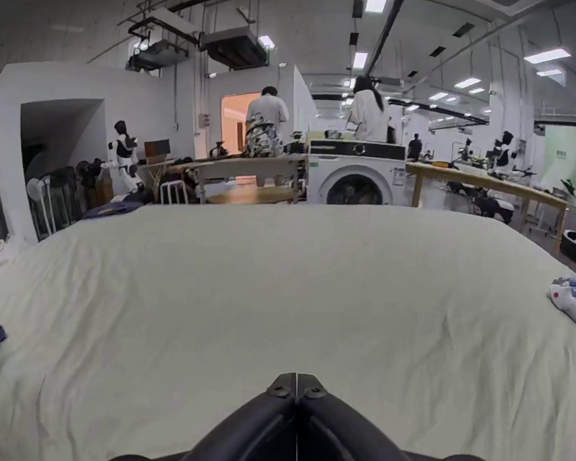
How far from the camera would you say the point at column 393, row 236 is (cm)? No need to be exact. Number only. 63
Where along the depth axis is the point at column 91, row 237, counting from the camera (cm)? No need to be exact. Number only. 68
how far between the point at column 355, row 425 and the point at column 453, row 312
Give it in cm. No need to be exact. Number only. 36
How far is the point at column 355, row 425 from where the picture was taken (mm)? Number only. 62
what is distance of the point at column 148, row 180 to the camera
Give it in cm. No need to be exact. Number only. 410
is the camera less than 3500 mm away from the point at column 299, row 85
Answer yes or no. No.
